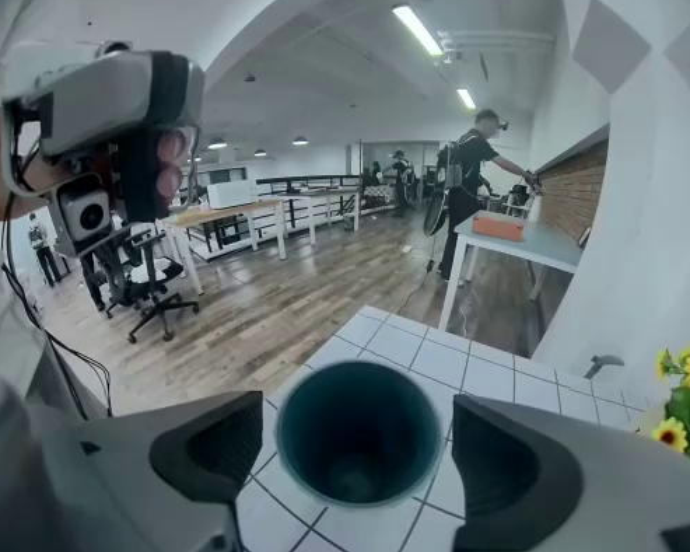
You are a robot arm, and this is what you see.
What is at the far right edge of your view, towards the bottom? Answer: There are yellow flowers with green leaves there.
From the surface at column 275, row 142, how far is the checked table at pixel column 440, row 359? Answer: Estimated: 638 cm.
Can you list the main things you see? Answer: I can see a cup, a tiled surface, some yellow flowers, tables, an office chair, ceiling lights and several people.
What distance separates the checked table at pixel column 440, row 359 from the camera? Answer: About 28 cm from the camera.
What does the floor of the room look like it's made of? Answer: The floor looks like it's made of wooden planks.
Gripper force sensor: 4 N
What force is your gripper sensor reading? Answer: My gripper force sensor reads 4 N.
